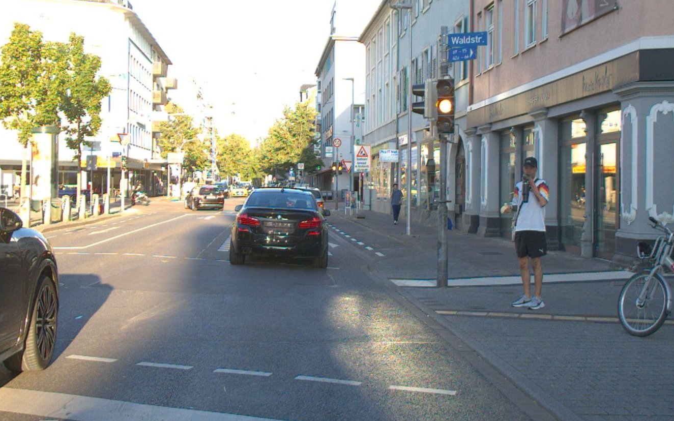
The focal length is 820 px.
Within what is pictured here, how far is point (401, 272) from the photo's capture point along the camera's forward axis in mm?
15078

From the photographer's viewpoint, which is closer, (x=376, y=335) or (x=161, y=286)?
(x=376, y=335)

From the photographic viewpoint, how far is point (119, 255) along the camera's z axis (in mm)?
16686

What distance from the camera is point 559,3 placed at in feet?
62.0

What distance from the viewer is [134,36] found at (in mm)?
78313

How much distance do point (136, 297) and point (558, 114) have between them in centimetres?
1196

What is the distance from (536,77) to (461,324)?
12779mm

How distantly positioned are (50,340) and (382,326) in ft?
11.7

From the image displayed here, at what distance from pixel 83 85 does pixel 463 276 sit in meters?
28.7

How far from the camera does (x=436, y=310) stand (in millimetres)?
10327

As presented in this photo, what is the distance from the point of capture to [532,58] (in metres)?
20.9

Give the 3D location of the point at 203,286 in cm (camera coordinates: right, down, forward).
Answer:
(-199, 107, 1217)

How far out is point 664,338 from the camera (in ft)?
27.6

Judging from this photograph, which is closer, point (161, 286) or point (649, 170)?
point (161, 286)

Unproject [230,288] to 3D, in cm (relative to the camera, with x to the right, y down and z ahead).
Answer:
(-155, 107, 1190)

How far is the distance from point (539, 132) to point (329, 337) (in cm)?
1314

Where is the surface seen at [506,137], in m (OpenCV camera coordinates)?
(5.05, -2.08, 24.76)

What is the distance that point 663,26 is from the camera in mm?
14666

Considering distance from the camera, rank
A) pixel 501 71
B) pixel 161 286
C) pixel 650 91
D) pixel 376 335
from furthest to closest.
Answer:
pixel 501 71 → pixel 650 91 → pixel 161 286 → pixel 376 335

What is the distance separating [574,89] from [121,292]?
10.9 metres

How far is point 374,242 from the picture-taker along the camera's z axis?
23.3 metres

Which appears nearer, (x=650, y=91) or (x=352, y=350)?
(x=352, y=350)

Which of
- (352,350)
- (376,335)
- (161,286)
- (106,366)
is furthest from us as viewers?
(161,286)
